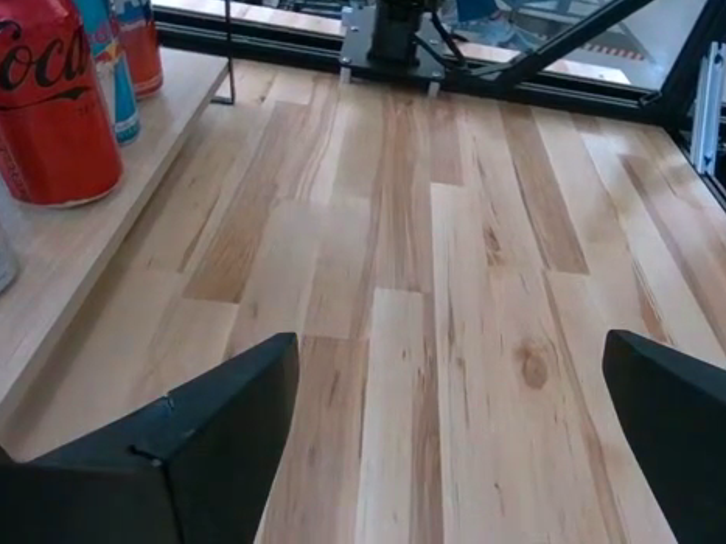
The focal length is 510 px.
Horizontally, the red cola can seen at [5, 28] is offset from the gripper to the left.
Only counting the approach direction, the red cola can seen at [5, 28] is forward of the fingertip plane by 15.8 centimetres.
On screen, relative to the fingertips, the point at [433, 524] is lower.
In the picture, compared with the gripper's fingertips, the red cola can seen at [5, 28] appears higher.
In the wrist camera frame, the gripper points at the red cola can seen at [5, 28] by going up.
